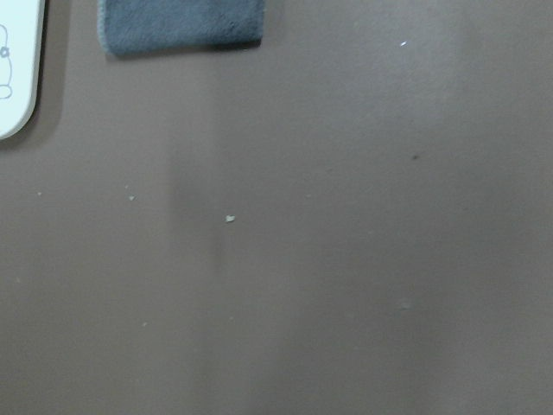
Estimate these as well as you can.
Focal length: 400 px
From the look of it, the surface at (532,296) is 23.7 centimeters from the camera.
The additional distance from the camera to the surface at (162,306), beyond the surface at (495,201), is 4.0 centimeters.
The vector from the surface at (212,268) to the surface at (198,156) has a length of 8.1 centimeters.
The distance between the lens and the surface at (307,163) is 27.1 centimeters.
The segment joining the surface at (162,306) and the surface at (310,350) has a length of 10.8 centimeters.
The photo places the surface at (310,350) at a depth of 26.2 centimeters.
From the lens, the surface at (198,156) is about 28.7 centimeters away.
